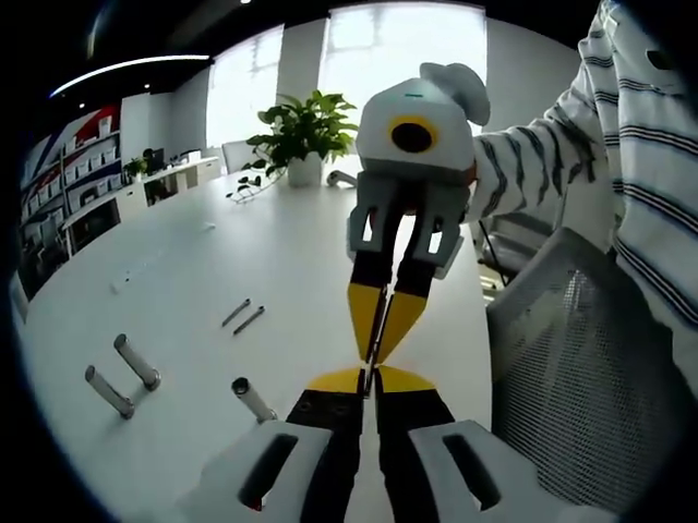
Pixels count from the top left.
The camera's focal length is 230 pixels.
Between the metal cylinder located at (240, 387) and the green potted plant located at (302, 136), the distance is 76.2 cm.
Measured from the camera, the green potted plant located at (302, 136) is 66.7 cm away.
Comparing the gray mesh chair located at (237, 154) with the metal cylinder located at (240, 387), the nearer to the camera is the metal cylinder.
